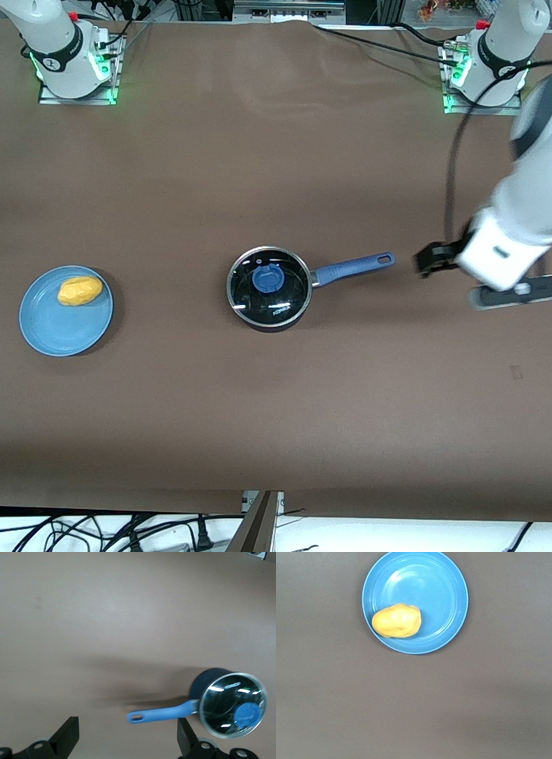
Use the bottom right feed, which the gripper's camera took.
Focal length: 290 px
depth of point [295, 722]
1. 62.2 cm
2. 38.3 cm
1.

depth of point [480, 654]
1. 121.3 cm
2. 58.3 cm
2.

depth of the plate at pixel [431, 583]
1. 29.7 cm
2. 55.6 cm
2.

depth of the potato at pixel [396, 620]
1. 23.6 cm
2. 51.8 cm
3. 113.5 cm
2.

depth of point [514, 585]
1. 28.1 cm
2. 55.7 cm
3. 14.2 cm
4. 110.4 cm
2.

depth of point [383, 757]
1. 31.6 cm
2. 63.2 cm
2.

